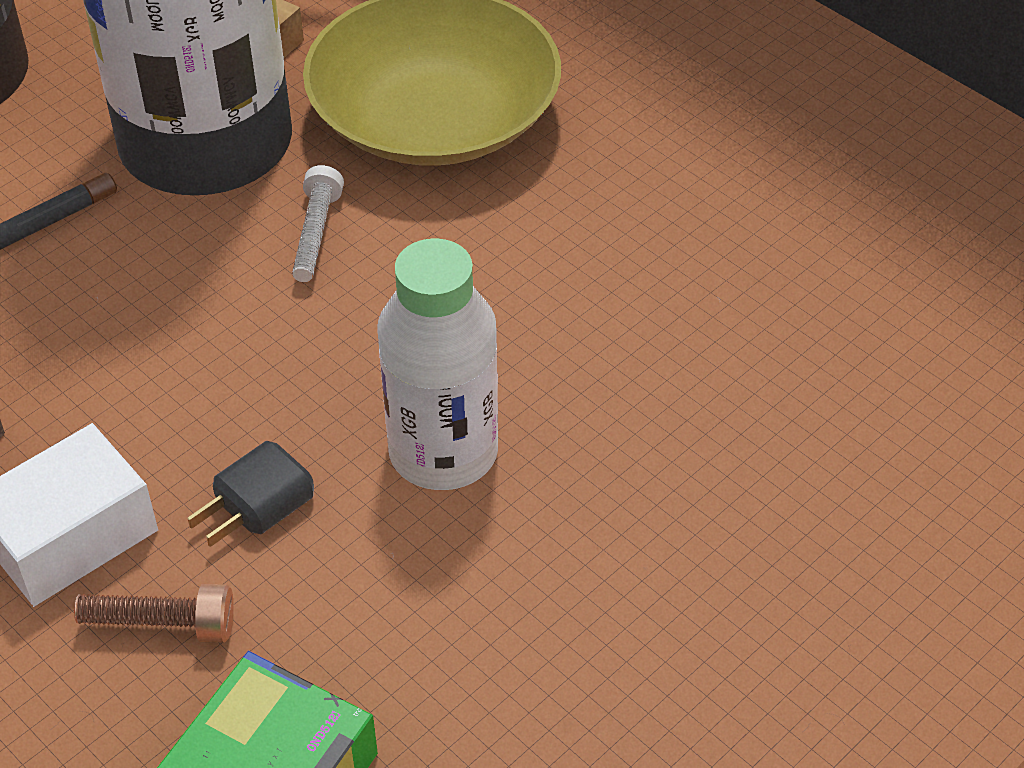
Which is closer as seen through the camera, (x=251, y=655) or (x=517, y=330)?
(x=251, y=655)

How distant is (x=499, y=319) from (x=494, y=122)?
0.131 m

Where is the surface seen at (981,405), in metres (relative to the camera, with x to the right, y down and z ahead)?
(0.207, 0.009, 0.803)

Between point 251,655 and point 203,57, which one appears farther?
point 203,57

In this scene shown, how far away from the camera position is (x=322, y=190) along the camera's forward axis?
0.874m

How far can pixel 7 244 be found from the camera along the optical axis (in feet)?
2.839

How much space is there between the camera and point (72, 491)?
28.86 inches

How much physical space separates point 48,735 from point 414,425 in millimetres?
187

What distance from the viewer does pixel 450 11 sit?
947mm

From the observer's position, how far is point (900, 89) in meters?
0.940

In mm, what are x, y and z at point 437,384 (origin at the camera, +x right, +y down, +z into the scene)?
(-29, 0, 722)

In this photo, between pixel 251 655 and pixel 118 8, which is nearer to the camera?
pixel 251 655

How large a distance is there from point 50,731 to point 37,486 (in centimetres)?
9.9

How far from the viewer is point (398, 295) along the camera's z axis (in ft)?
2.326

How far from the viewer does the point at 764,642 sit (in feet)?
2.378

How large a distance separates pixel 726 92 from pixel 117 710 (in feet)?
1.468

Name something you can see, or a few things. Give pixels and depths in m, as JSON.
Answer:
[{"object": "plug", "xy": [257, 491], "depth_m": 0.753}, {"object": "bolt", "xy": [164, 611], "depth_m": 0.717}]

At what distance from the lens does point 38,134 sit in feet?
3.023
